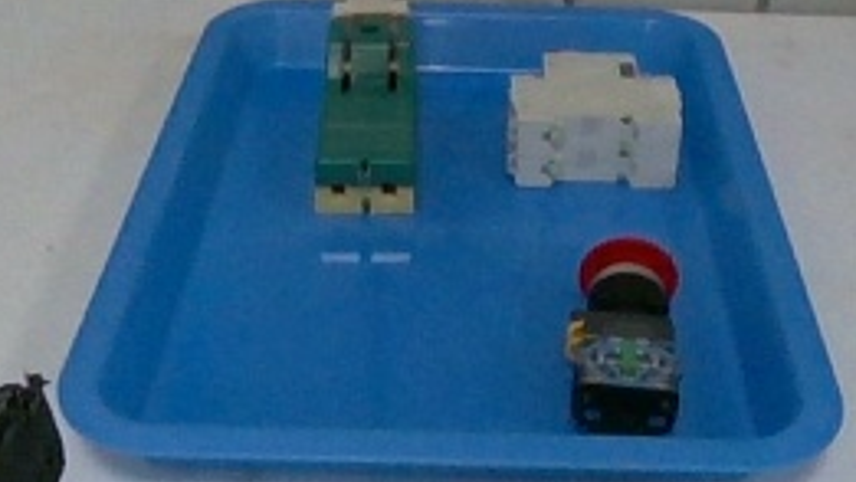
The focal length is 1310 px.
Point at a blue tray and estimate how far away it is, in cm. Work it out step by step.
Location: (264, 332)
Edge pixels: (123, 229), (789, 248)
Span in pixels = sqrt((789 - 123)^2 + (248 - 229)^2) = 666 px
Physical span ≈ 26.2 cm
Distance from the camera = focal length * physical span / span in pixels = 1310 * 26.2 / 666 = 51.5 cm
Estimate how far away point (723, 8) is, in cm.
74.5
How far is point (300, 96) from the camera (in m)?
0.664
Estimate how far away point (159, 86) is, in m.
0.673
